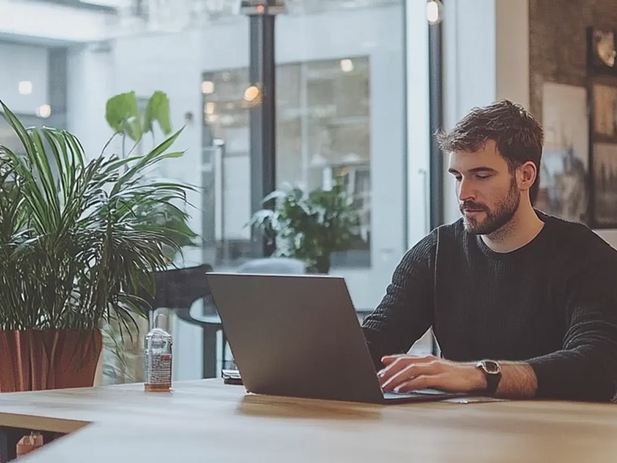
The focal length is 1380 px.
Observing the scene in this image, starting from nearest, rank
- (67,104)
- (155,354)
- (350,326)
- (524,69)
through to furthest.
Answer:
(350,326) → (155,354) → (67,104) → (524,69)

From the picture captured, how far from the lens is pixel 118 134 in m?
6.04

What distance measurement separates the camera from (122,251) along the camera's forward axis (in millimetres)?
3943

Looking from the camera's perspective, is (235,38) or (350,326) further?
(235,38)

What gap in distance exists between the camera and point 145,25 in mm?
6325

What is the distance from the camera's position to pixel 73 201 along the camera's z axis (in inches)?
155

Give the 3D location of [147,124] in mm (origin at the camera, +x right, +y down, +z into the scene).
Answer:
(-715, -478, 6154)

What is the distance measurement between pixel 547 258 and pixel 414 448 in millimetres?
1324

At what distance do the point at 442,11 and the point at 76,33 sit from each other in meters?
1.76

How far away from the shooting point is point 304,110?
272 inches

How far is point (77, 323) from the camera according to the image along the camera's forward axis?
3.94m

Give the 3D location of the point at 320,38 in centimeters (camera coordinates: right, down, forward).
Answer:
(6, -98, 701)

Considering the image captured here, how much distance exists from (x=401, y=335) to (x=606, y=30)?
5.21 meters

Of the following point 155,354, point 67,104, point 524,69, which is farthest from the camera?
point 524,69

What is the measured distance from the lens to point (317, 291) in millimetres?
2385

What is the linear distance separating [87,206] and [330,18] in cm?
333

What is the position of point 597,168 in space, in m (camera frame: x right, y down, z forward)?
(1.65, -0.36, 7.90)

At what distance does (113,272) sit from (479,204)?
1.30 meters

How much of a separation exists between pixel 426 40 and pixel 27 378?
409cm

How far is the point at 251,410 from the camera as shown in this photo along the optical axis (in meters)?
2.34

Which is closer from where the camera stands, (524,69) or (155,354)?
(155,354)

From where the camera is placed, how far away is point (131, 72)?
6.26 meters

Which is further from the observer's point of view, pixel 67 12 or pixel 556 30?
pixel 556 30
